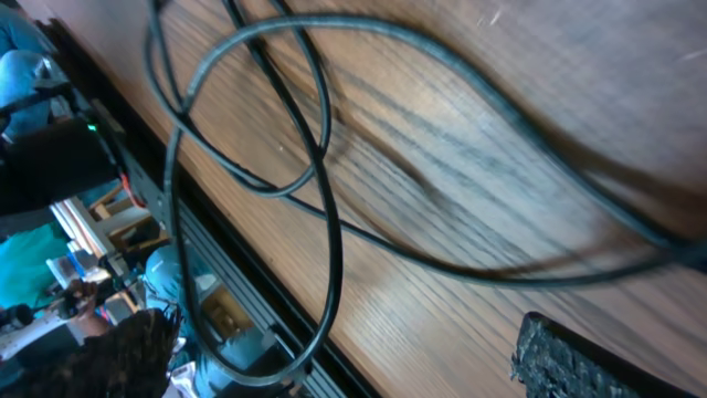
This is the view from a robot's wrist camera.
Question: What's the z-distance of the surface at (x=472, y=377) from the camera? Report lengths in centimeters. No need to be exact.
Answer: 17 centimeters

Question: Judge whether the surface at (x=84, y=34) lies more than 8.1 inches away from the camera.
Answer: yep

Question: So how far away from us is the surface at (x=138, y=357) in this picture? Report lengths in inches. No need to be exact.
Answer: 3 inches

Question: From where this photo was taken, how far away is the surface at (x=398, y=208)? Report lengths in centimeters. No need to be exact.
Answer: 15 centimeters

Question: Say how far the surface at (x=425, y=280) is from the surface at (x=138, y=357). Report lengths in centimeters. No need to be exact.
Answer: 12 centimeters

